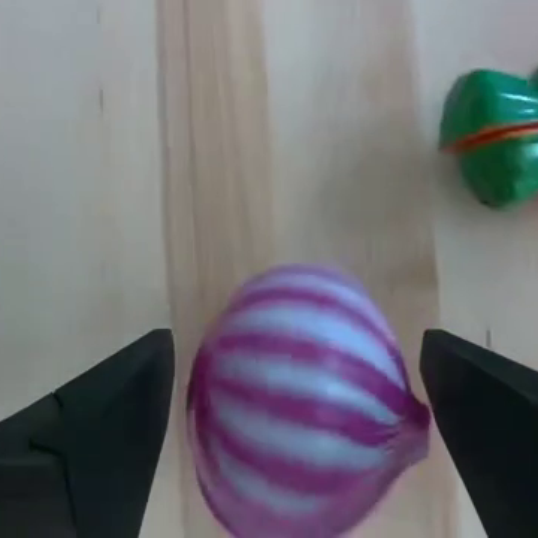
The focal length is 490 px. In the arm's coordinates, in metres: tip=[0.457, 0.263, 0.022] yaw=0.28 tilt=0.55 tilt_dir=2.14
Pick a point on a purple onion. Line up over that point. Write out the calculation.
Purple onion: pixel (299, 402)
Where the gripper would land: (312, 353)
Offset right in the image: about -0.002 m
Offset up in the image: about -0.009 m
Image right, in the arm's axes = (cos(yaw), sin(yaw)) = (cos(0.28), sin(0.28)) = (0.961, 0.276)
Image up, in the arm's axes = (-sin(yaw), cos(yaw)) = (-0.276, 0.961)
Move = offset right * image right + offset up * image up = -0.002 * (0.961, 0.276) + (-0.009) * (-0.276, 0.961) = (0.001, -0.009) m
Target = tip + move = (0.457, 0.263) + (0.001, -0.009) = (0.458, 0.254) m
Length of the move = sqrt(0.001^2 + (-0.009)^2) = 0.009 m
Lined up already (within 0.02 m)? 0.009 < 0.02, so yes
